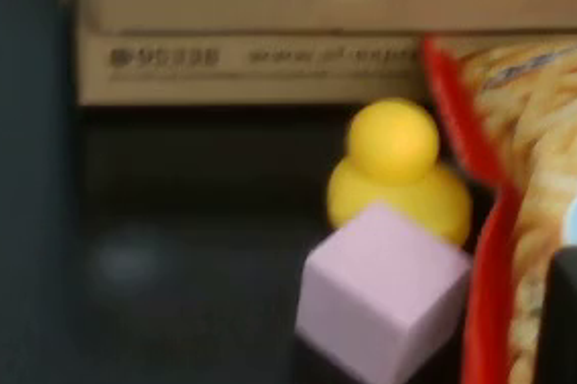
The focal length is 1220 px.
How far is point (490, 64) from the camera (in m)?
0.42
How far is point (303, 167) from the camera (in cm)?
44.6
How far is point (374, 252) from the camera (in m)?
0.37
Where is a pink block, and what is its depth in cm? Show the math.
Position in the image: (382, 287)
Opposite edges: (333, 359), (427, 231)
Size in pixels = √((427 - 333)² + (359 - 231)²) = 159 px
Actual size ≈ 4.9 cm
Depth = focal length × actual size / size in pixels = 1220 × 4.9 / 159 = 37.6 cm
